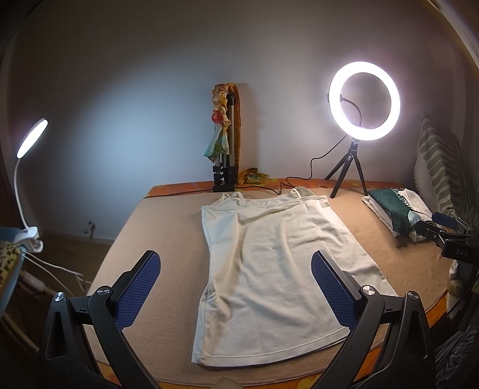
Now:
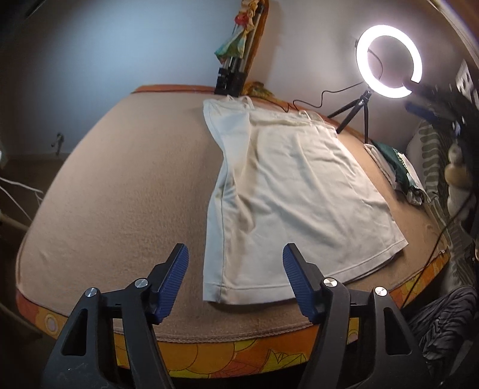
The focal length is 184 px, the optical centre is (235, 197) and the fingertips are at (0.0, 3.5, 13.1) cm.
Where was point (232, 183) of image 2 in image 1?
[213, 290]
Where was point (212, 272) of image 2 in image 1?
[197, 347]
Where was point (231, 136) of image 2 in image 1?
[219, 245]
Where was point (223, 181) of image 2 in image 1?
[207, 289]
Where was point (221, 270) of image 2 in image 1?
[201, 346]
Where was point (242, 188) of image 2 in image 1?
[224, 290]
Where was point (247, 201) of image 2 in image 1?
[226, 300]
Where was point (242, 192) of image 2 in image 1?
[223, 294]
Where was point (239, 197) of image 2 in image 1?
[220, 298]
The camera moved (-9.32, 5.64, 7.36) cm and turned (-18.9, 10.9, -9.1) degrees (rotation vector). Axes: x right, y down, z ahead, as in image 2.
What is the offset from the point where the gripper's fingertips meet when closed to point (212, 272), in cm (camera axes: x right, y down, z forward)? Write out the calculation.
Same point in image 1: (197, 347)
Lens distortion: too large to triangulate
Estimated depth: about 13.6 cm
Right of the camera: about -1.8 cm
Down from the camera: about 5.9 cm
Offset = (right, down, depth) - fingertips = (-1.8, 5.9, 13.6) - (0.0, 3.5, 13.1) = (-1.8, 2.4, 0.5) cm
If I closed now, would that point be between the fingertips? no
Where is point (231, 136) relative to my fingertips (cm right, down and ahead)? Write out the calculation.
Same point in image 1: (219, 245)
Lens distortion: small
Without the rotation = (219, 245) rotated by (18.9, -10.9, 9.1) degrees = (181, 178)
Disparity in x = 181 - 231 = -50 px
Pixels from centre = 181 - 235 = -54 px
Depth = (focal length * move right - pixels from centre * move ahead) / disparity = (184 * (-9.32) - (-54) * 7.36) / (-50) = (-1714.88 - (-397.44)) / (-50) = -1317.44 / (-50) = 26.3 cm
Right of the camera: about -0.6 cm
Down from the camera: about -9.0 cm
Offset = (right, down, depth) - fingertips = (-0.6, -9.0, 26.3) - (0.0, 3.5, 13.1) = (-0.6, -12.5, 13.2) cm
If I closed now, would that point be between the fingertips? no
